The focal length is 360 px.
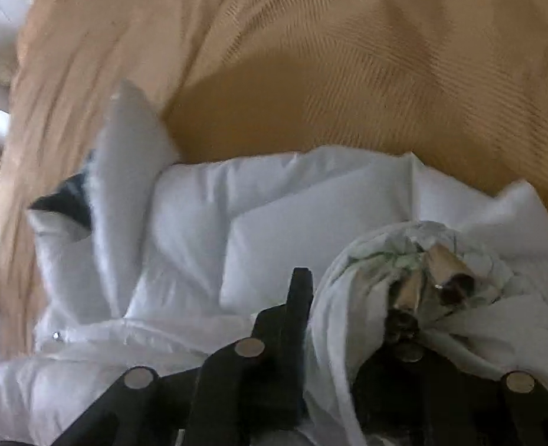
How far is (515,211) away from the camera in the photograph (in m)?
0.089

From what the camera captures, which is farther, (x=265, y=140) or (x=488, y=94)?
(x=265, y=140)

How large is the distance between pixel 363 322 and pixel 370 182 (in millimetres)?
62

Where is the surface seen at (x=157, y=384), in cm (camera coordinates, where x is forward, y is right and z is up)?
(7.1, -2.7, -3.5)

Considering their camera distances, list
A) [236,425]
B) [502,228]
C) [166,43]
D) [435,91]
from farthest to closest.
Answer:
1. [166,43]
2. [435,91]
3. [502,228]
4. [236,425]

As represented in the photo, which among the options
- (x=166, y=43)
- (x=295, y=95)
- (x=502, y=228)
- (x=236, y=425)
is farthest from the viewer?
(x=166, y=43)

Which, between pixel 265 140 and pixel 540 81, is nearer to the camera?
pixel 540 81

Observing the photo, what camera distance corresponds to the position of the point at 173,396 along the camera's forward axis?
0.237 feet

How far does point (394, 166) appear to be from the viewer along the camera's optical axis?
4.73 inches

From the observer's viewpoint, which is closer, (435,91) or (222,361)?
(222,361)

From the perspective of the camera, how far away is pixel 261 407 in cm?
6.8

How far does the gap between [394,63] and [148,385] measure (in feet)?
0.466

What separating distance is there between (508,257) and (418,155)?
0.164ft

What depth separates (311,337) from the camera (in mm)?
84

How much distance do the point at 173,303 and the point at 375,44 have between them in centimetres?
14.5

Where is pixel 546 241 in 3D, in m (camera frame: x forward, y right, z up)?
(0.085, 0.079, -0.008)

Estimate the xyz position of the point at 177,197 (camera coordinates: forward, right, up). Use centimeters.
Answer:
(16.5, -4.5, 1.1)

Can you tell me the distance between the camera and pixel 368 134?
13.6 cm

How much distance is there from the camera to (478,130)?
0.107m

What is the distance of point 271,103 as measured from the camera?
176 mm

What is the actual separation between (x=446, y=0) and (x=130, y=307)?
0.681ft

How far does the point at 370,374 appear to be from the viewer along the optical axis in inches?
2.92
